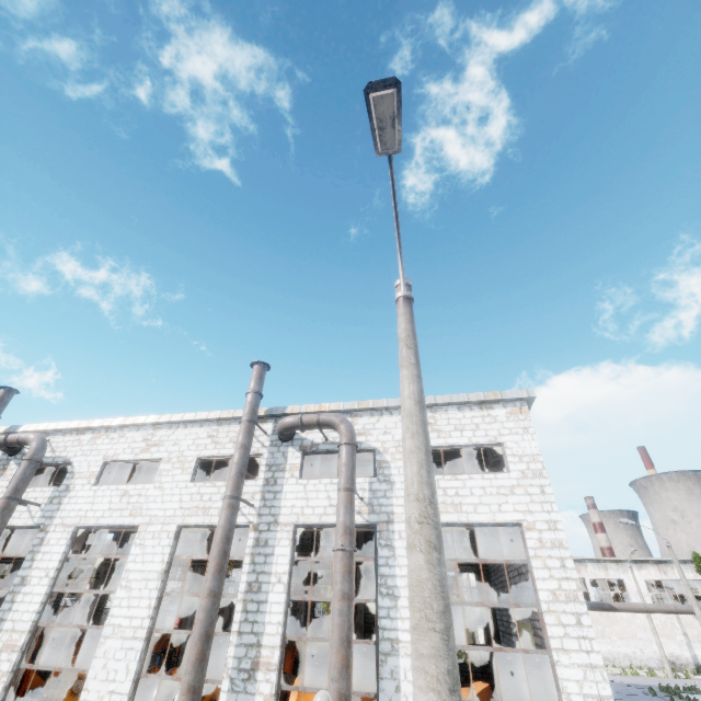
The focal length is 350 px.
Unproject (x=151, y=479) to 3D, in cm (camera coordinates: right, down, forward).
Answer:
(-1375, 890, 2425)

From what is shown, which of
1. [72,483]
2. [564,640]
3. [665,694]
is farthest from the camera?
[665,694]

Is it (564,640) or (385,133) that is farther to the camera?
(564,640)

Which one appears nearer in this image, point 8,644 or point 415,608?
point 415,608

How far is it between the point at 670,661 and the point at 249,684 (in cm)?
4970

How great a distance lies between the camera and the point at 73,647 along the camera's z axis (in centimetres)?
2344

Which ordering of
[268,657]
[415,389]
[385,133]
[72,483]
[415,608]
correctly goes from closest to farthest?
[415,608] < [415,389] < [385,133] < [268,657] < [72,483]

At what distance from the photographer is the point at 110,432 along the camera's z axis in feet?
52.6

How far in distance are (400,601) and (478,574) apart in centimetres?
1883

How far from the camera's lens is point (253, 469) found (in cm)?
2022

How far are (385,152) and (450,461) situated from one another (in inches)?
711

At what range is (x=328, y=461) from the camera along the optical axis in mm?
19656

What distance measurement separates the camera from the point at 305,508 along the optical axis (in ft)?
40.4

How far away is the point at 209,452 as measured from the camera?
566 inches

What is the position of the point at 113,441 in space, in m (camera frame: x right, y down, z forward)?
(-10.61, 4.09, 15.69)

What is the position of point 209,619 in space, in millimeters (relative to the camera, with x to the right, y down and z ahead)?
(-3991, 7624, 9938)

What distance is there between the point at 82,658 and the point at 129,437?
10.7 m

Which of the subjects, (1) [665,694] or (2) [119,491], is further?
(1) [665,694]

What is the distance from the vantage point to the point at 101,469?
49.4 feet

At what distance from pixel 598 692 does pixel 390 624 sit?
5.09 m

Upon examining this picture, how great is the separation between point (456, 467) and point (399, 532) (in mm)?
10773

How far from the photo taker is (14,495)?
13.8 meters

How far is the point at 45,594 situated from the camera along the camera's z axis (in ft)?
40.9
